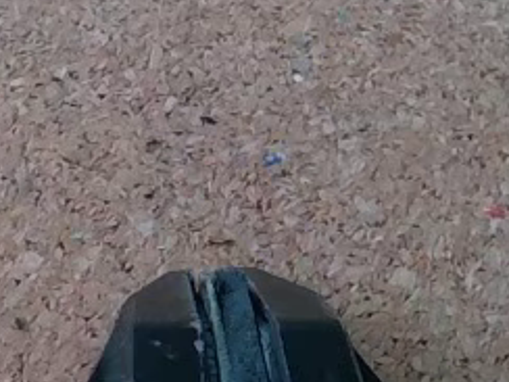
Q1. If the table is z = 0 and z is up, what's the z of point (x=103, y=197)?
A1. 0.0cm

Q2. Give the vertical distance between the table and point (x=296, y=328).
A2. 3.1cm

